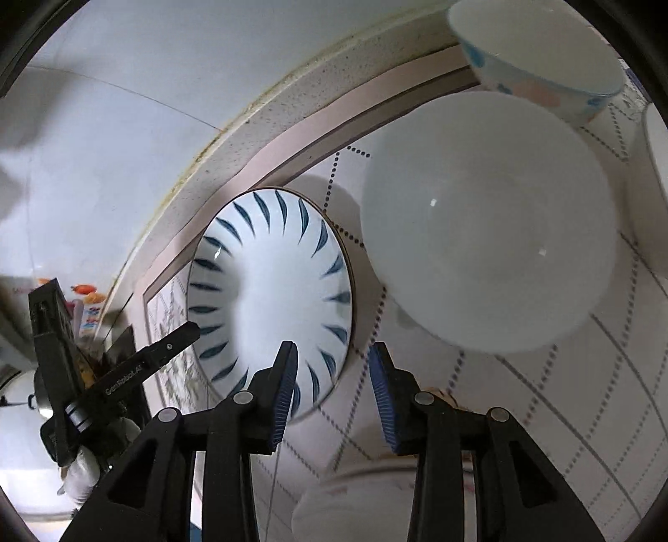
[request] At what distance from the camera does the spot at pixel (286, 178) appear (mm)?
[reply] 201 mm
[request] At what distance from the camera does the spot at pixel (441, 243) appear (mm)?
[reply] 138 mm
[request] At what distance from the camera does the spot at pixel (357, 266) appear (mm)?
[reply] 165 mm
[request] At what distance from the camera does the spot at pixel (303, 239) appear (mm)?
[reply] 187 mm
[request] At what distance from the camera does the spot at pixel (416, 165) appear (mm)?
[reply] 127 mm
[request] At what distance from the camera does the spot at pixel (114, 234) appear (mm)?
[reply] 253 mm
